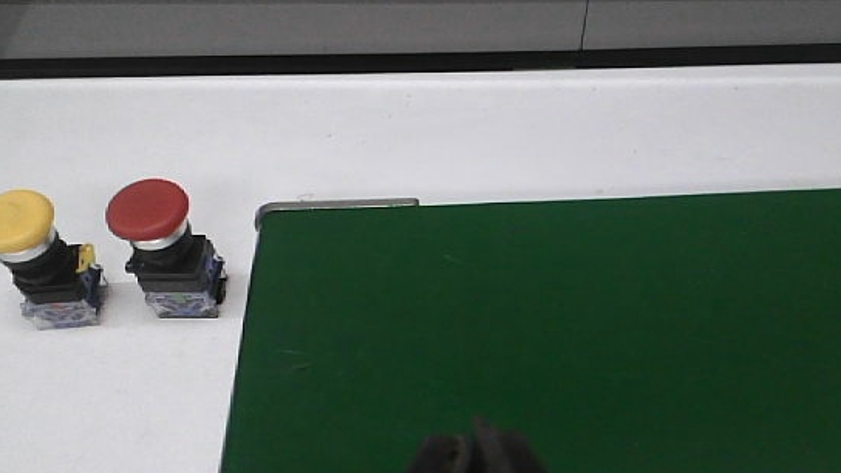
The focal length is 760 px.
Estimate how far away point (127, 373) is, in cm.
39.6
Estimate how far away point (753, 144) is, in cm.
48.8
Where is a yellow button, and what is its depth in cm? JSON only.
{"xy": [13, 220], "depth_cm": 35.9}
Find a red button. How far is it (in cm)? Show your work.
Pixel: (147, 210)
Edge pixels: (107, 209), (187, 209)
Size in the image = 187 - 107 = 80 px
Physical size: about 3.7 cm
Distance from the camera = focal length * physical size / size in the image = 760 * 3.7 / 80 = 35.1 cm
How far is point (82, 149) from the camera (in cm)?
49.1
